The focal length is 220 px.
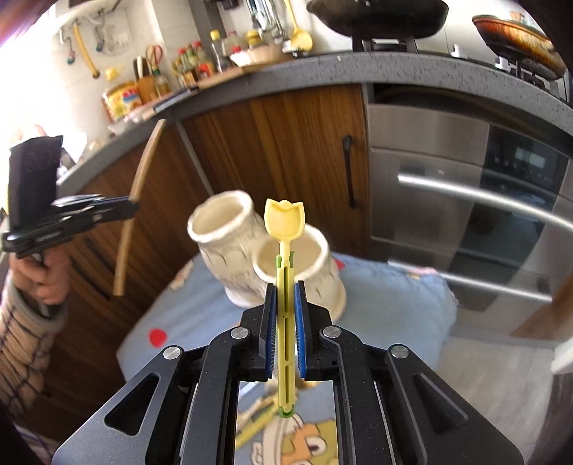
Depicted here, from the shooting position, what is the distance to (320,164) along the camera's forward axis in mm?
407

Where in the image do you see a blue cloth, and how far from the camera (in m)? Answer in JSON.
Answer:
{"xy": [393, 300], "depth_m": 0.269}

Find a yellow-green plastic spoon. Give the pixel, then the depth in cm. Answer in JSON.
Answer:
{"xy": [285, 224], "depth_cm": 13.0}

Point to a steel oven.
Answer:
(483, 215)

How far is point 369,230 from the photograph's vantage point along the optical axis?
0.462m

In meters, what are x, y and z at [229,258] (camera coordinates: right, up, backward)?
(-0.064, -0.025, -0.237)

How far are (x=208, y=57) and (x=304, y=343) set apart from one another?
3.240 feet

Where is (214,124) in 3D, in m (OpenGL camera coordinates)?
(-0.169, 0.264, -0.451)

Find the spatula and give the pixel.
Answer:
[123,253]

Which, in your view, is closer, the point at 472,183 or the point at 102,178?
the point at 472,183

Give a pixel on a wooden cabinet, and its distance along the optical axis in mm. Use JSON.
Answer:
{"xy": [293, 154], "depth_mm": 420}

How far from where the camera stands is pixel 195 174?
594mm

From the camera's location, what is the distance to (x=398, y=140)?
29.5 centimetres

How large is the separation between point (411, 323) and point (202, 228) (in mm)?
297

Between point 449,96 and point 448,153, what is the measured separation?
0.333 feet

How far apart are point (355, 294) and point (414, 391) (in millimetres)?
257

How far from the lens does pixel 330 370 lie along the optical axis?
6.6cm

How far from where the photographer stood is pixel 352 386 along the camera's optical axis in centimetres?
5.2

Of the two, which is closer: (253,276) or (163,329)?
(253,276)

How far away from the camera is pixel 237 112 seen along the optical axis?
1.312 feet

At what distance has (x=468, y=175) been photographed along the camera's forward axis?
0.850ft
